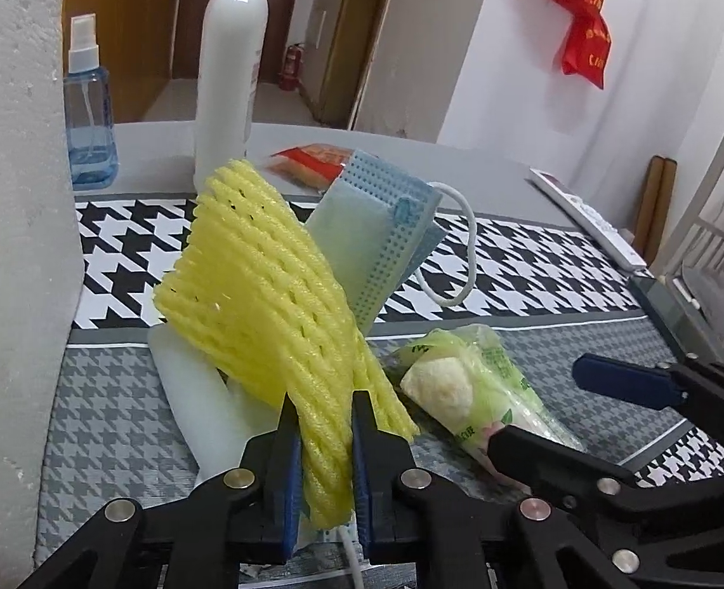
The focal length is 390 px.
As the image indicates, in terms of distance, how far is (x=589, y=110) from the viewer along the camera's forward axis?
1317 millimetres

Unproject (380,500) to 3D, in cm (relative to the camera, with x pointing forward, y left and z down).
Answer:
(7.4, -0.5, 4.3)

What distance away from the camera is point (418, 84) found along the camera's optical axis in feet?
4.46

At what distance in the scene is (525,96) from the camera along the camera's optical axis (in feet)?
4.00

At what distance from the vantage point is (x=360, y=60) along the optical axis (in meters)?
2.33

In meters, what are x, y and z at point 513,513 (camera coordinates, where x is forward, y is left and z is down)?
(0.068, -0.033, 0.045)

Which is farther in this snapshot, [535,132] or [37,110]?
[535,132]

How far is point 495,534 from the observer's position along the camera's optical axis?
6.5cm

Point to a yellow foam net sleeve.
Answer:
[271,299]

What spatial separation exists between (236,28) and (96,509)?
0.24 metres

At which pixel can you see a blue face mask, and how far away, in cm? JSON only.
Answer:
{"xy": [372, 234], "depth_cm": 11.9}

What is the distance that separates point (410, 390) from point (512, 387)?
0.143 ft

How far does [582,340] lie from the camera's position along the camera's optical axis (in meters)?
0.24

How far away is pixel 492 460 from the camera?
5.06 inches

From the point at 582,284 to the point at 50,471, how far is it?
0.38 metres

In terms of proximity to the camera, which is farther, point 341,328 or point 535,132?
point 535,132

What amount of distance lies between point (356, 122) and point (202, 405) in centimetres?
206.9

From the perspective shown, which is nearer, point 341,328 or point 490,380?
point 341,328

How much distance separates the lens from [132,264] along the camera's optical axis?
0.19 meters
